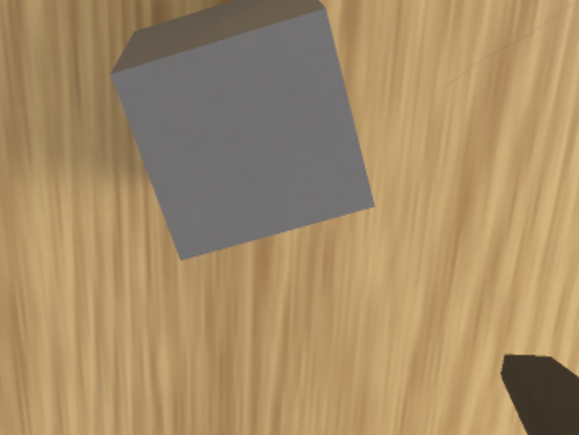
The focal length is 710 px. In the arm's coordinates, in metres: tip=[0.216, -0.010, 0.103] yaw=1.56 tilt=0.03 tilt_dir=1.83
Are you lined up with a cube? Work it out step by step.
Cube: pixel (244, 120)
Spot straight below the gripper: (225, 167)
Error right in the image ≈ 0.004 m
Error up in the image ≈ 0.012 m
Image right, in the arm's axes = (cos(yaw), sin(yaw)) = (cos(1.56), sin(1.56)) = (0.011, 1.000)
Image up, in the arm's axes = (-sin(yaw), cos(yaw)) = (-1.000, 0.011)
Move = error right × image right + error up × image up = 0.004 × (0.011, 1.000) + 0.012 × (-1.000, 0.011) = (-0.012, 0.004) m
Goal = tip + move = (0.216, -0.010) + (-0.012, 0.004) = (0.204, -0.006) m
Distance to move = √((-0.012)² + 0.004²) = 0.013 m
Lined up (within 0.02 m)? 0.013 < 0.02, so yes
